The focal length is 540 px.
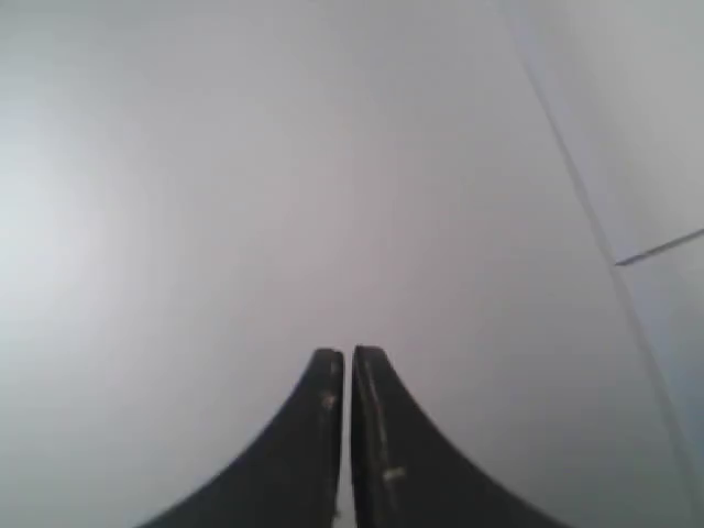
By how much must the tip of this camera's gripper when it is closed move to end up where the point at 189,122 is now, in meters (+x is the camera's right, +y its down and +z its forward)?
(-0.099, -0.105, 0.218)

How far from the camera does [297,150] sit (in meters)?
0.344

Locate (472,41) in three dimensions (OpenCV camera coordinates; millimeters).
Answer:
(90, -148, 405)

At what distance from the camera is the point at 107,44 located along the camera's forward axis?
0.350 m

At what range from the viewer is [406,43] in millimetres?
393

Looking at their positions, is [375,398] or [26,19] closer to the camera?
[375,398]

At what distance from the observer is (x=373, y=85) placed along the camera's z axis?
0.375m

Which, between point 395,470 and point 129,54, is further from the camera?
point 129,54

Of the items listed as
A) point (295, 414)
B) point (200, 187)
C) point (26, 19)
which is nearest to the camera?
point (295, 414)

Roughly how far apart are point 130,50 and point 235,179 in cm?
11.5

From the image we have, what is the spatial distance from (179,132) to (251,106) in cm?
4.9

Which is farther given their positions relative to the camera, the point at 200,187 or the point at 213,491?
the point at 200,187

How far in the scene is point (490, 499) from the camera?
0.213 ft

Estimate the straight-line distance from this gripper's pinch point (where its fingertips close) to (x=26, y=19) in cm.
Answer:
35.2

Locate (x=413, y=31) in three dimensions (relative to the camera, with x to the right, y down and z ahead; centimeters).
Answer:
(4.6, -15.3, 39.9)

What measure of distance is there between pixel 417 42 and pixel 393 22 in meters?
0.024

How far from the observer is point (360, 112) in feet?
1.194

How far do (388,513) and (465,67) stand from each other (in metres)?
0.375

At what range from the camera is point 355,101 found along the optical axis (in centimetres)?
36.7

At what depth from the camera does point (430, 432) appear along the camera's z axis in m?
0.083

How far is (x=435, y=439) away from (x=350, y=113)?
0.304 metres

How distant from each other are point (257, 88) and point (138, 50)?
80 millimetres

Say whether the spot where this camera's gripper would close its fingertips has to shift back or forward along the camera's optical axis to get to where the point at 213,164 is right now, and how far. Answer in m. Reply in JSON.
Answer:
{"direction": "forward", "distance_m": 0.210}

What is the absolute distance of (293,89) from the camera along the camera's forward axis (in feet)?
1.188

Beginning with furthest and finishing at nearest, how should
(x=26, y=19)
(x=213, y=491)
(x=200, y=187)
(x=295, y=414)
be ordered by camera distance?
(x=26, y=19)
(x=200, y=187)
(x=295, y=414)
(x=213, y=491)

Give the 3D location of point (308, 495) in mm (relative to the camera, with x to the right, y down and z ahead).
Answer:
(-5, 30, 65)
